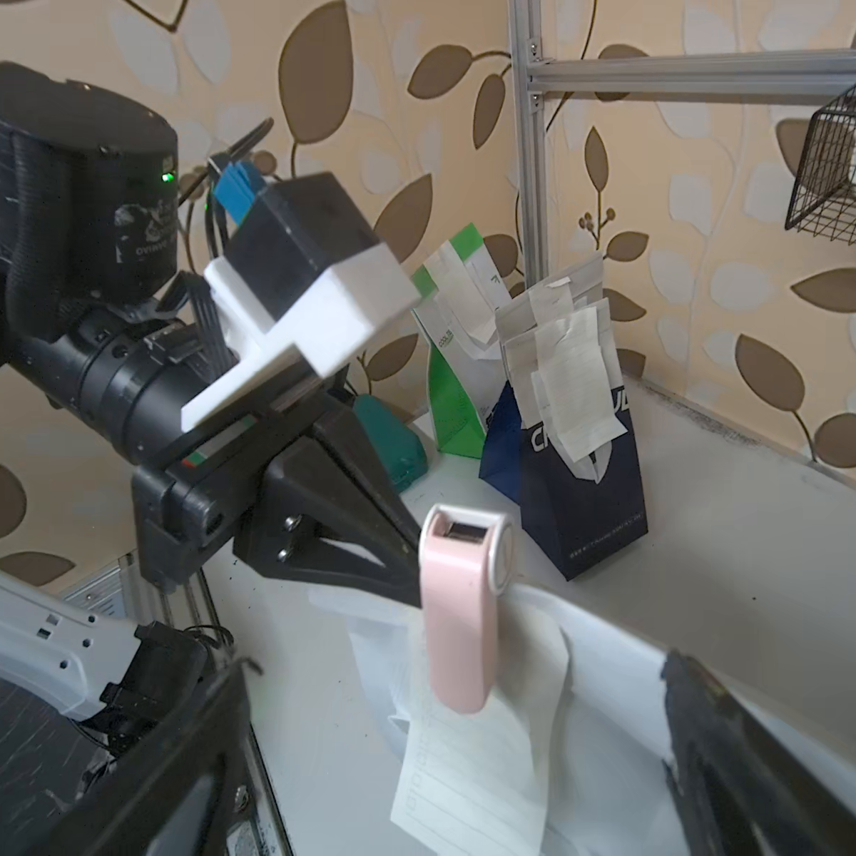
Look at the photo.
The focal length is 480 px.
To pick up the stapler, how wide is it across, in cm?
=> I'd put it at 2.7 centimetres.
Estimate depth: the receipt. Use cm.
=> 21.3 centimetres.
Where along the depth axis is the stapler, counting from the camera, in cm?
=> The stapler sits about 16.7 centimetres away.
